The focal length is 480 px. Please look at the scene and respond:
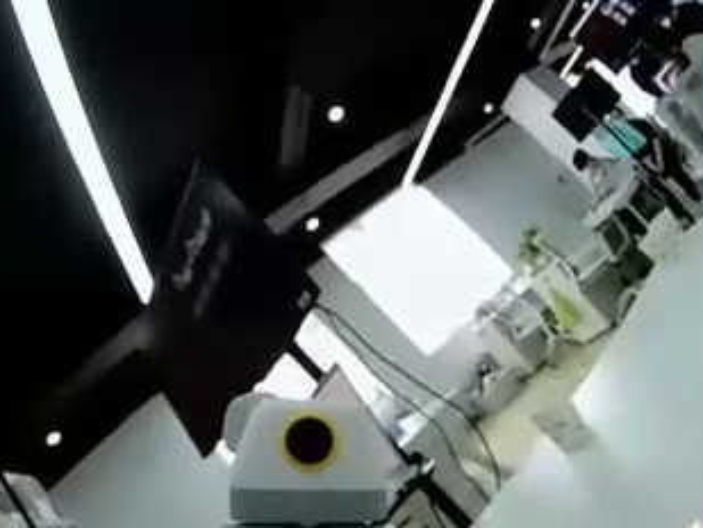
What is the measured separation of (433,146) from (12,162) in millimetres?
4606

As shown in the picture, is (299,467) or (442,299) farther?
(442,299)

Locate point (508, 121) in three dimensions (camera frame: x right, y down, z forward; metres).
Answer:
(2.131, -2.007, 6.170)

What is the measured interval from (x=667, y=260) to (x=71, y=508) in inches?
193.46

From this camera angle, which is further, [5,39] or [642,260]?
[642,260]

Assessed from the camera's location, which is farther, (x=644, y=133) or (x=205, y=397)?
(x=644, y=133)

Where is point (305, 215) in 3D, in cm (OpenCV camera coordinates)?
(-43.9, -48.8, 473.3)

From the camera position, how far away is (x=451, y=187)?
571.6 cm

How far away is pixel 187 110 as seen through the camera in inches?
112.28

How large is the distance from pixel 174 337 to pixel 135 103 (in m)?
2.029

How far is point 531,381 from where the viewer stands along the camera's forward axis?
4.315 meters

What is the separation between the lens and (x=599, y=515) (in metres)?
0.392

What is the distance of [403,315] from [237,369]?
4341 mm

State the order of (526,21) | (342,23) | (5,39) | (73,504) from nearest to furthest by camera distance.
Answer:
(5,39) → (342,23) → (73,504) → (526,21)

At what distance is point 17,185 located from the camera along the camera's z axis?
2.152 meters

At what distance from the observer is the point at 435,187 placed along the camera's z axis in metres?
5.713

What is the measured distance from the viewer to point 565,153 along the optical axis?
566.0 cm

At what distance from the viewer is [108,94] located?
2290 mm

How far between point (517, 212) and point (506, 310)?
5.348 ft

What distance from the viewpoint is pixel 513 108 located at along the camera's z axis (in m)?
5.969

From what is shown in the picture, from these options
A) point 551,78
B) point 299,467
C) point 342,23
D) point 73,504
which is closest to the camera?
point 299,467

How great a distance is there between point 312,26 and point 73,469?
4.438m

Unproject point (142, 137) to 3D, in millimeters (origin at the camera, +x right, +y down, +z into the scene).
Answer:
(-1255, -833, 2725)
